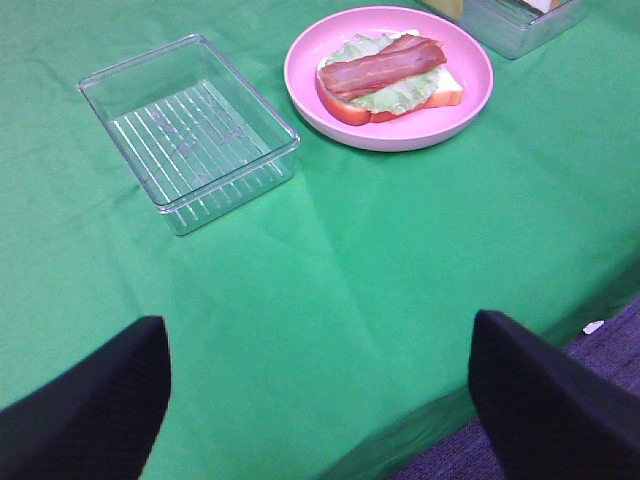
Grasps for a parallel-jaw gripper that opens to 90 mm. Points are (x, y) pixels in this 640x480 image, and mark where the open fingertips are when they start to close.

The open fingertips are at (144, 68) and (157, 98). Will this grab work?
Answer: Yes

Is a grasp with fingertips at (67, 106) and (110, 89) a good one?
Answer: No

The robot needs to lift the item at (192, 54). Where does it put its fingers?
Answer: [[234, 130], [280, 104]]

